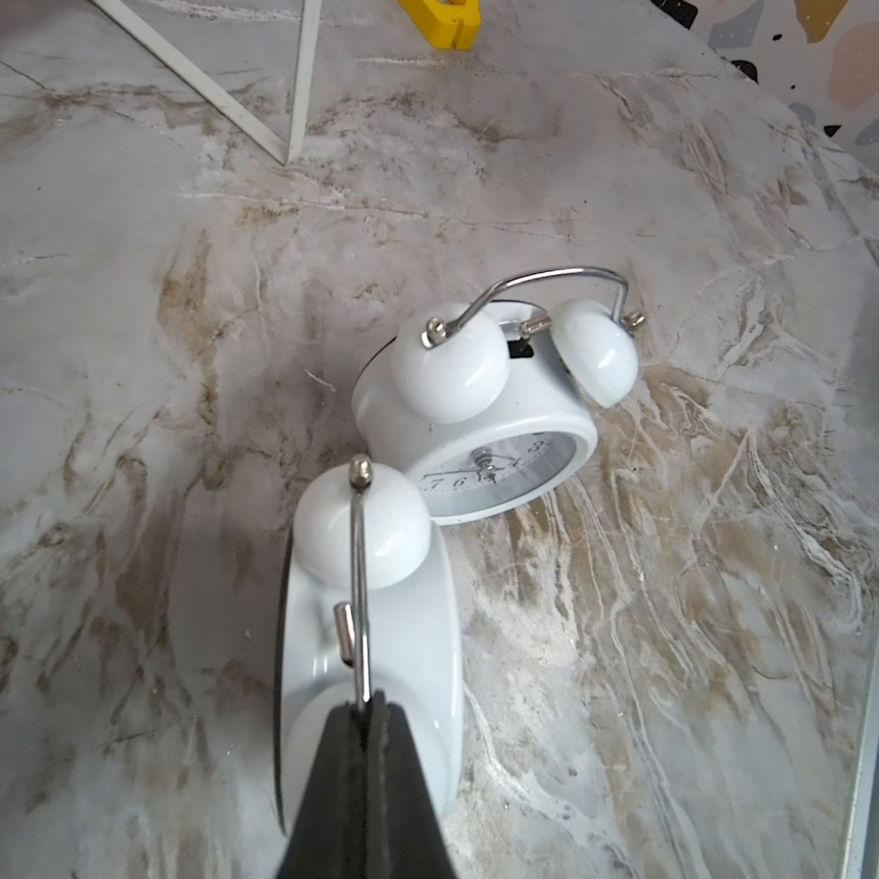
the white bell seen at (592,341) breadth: 2.1 cm
